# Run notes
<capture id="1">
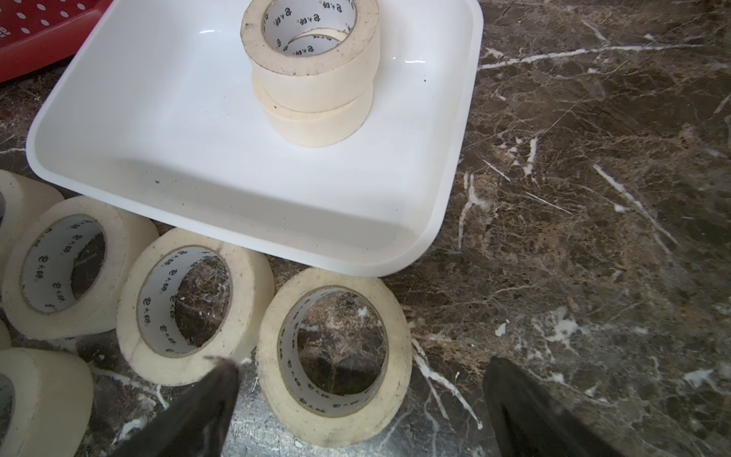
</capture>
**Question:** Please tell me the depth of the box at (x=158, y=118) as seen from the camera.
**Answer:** Around 295 millimetres

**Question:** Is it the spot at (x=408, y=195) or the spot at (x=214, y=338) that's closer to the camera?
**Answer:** The spot at (x=214, y=338)

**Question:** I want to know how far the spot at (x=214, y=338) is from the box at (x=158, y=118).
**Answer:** Around 253 millimetres

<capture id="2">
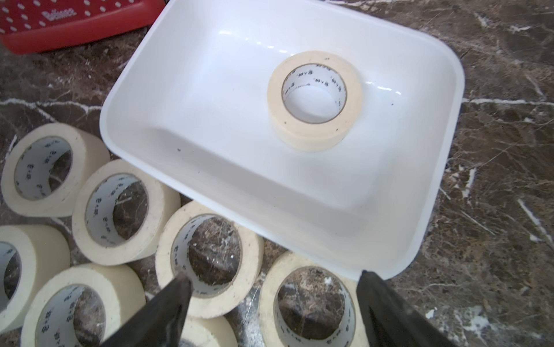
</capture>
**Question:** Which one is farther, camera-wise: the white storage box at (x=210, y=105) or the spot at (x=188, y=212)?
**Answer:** The white storage box at (x=210, y=105)

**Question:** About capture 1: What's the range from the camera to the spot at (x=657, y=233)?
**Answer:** Around 214 millimetres

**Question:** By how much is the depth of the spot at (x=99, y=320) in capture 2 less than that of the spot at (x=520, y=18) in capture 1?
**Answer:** 47 millimetres

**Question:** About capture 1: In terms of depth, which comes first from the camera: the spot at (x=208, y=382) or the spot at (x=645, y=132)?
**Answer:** The spot at (x=208, y=382)

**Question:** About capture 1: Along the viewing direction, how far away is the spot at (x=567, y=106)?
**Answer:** Around 254 millimetres

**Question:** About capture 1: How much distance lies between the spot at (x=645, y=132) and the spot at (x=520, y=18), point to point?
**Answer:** Around 169 millimetres

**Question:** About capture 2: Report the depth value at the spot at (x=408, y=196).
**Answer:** Around 195 millimetres

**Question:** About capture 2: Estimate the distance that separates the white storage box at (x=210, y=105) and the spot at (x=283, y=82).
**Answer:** Around 118 millimetres

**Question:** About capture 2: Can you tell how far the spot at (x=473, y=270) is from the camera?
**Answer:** Around 219 millimetres

